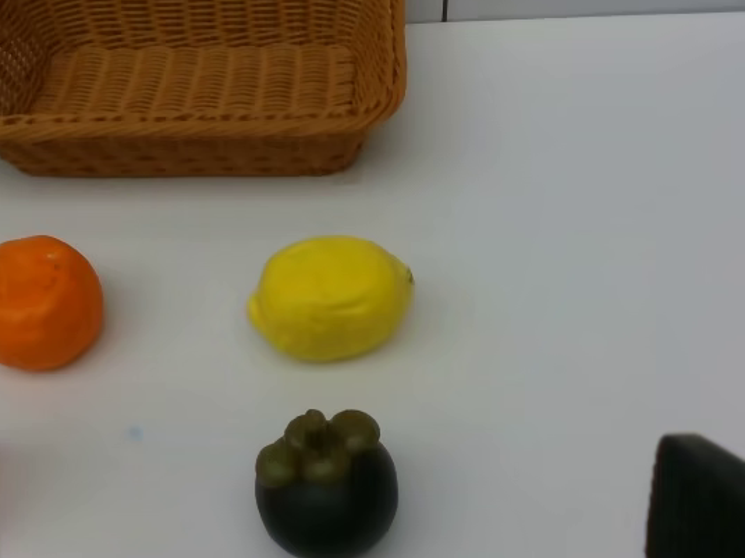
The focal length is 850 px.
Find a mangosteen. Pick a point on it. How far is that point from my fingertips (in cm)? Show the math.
Where the fingertips would meet: pixel (320, 477), depth ≈ 12.0 cm
Mangosteen: pixel (327, 484), depth ≈ 35.6 cm
Ahead = object depth - fingertip depth = 35.6 - 12.0 = 23.6 cm
Right of the fingertips ≈ 0.8 cm
Down from the fingertips ≈ 6.2 cm
Total distance = √(ahead² + right² + down²) = √(23.6² + 0.8² + 6.2²) = 24.4 cm
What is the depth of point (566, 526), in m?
0.390
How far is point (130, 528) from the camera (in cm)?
40.2
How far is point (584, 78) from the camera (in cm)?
61.3
